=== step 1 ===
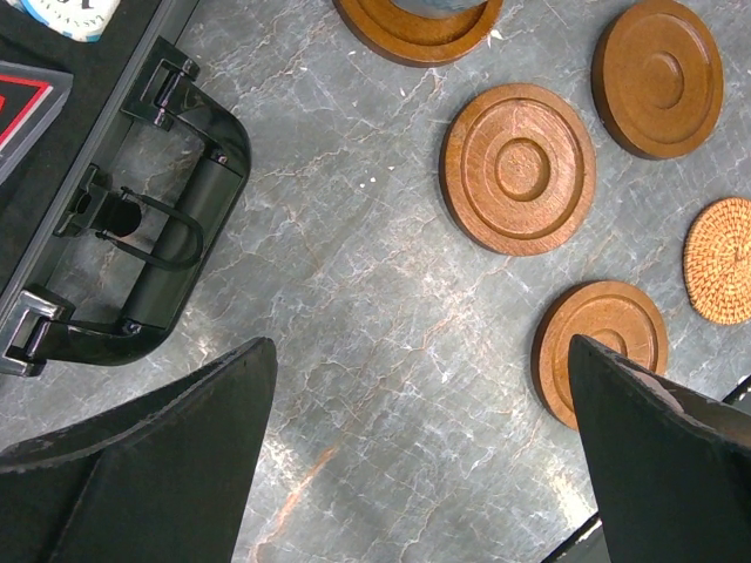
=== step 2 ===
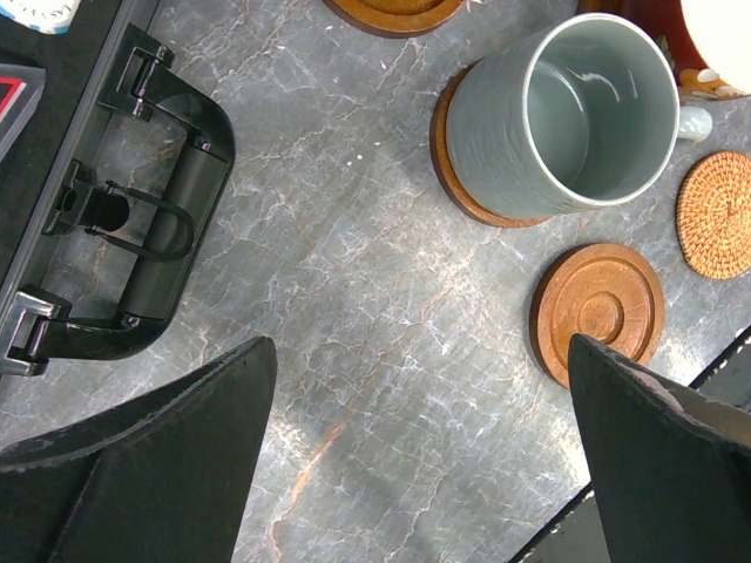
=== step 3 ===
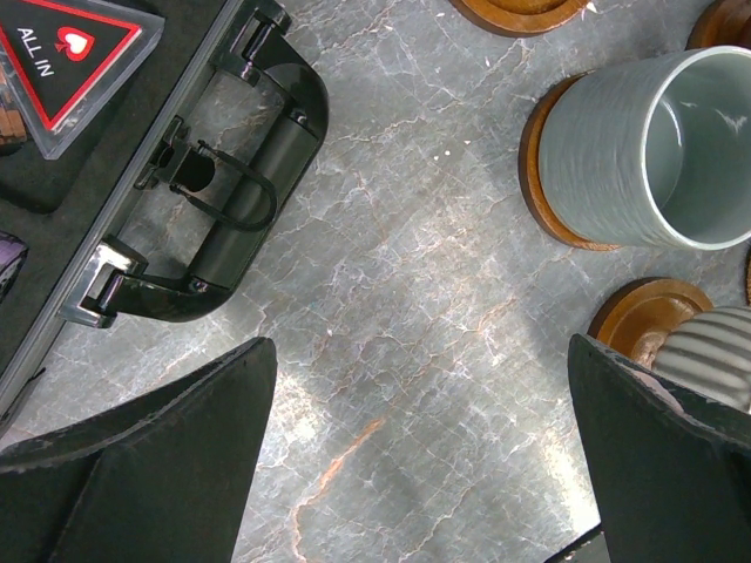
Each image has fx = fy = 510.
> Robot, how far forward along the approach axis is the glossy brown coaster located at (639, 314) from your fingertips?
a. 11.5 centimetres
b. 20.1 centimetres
a. 11.5 centimetres
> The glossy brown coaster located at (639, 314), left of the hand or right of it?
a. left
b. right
b. right
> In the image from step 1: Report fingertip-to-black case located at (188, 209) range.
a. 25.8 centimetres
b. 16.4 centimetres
b. 16.4 centimetres
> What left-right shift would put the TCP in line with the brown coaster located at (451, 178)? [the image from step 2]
right 1.9 centimetres
